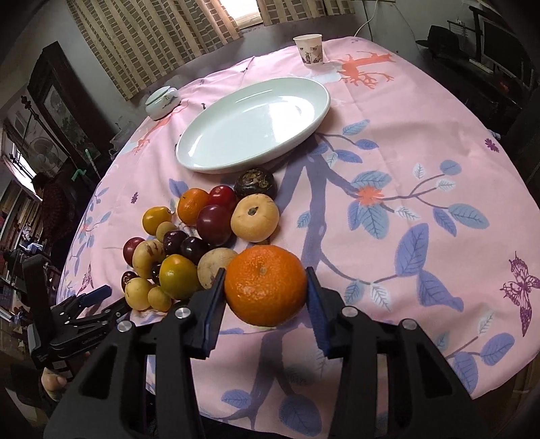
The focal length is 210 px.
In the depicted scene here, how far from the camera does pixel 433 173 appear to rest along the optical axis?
0.520 ft

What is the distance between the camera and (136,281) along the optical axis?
0.19 m

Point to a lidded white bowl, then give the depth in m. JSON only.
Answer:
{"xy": [162, 101], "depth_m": 0.548}

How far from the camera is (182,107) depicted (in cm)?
55.7

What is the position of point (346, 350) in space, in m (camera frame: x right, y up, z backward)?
(0.029, -0.048, -0.062)

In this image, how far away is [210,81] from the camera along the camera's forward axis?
610 mm

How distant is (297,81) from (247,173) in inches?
8.96

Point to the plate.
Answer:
(202, 165)

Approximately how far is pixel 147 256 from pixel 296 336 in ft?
0.55

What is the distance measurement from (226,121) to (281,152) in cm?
19.0

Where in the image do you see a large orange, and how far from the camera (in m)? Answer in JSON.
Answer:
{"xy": [265, 290], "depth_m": 0.095}

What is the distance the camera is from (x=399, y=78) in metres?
0.26

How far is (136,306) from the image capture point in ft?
0.59

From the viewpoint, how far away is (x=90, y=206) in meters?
0.42

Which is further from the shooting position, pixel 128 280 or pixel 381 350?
pixel 128 280

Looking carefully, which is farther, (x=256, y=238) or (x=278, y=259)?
(x=256, y=238)

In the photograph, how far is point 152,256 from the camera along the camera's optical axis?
0.20 metres

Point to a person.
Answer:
(50, 206)

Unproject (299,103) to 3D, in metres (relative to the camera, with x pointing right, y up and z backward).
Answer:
(0.053, 0.191, -0.298)

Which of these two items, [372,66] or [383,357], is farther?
[372,66]

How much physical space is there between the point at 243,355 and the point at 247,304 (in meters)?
0.06

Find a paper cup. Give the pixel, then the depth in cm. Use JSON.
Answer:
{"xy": [311, 50], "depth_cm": 36.8}
